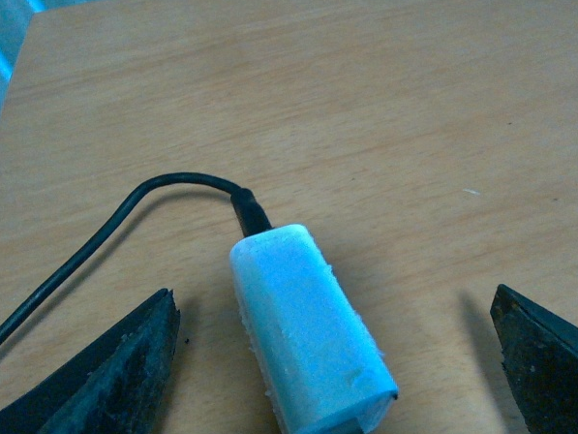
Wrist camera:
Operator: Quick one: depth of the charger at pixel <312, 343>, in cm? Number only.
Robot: 8.6
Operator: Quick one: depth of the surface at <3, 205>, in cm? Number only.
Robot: 16.9
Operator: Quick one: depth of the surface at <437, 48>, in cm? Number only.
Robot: 22.3
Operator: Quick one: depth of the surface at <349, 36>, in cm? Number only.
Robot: 23.9
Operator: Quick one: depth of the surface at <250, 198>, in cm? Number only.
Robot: 13.4
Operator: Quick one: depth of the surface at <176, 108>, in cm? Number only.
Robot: 20.6
